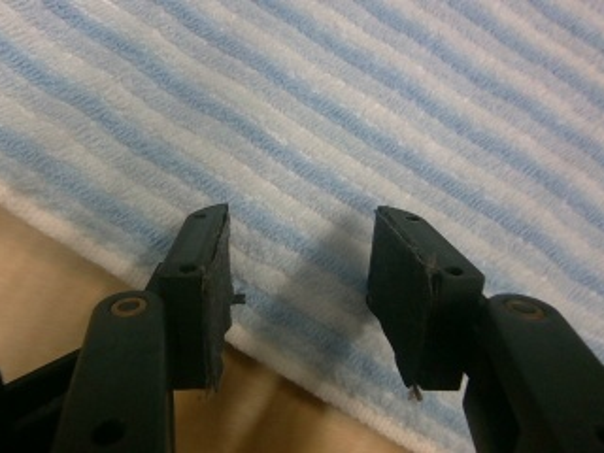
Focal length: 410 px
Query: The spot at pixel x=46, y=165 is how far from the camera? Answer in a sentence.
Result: The spot at pixel x=46, y=165 sits 11 centimetres from the camera.
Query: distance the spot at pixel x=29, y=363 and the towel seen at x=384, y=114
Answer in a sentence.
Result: A string stretched from the spot at pixel x=29, y=363 to the towel seen at x=384, y=114 would measure 13 centimetres.
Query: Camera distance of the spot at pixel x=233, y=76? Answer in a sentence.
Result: The depth of the spot at pixel x=233, y=76 is 13 centimetres.
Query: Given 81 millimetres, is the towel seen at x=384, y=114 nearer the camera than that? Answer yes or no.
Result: no
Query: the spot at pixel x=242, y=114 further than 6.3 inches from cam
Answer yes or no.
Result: no
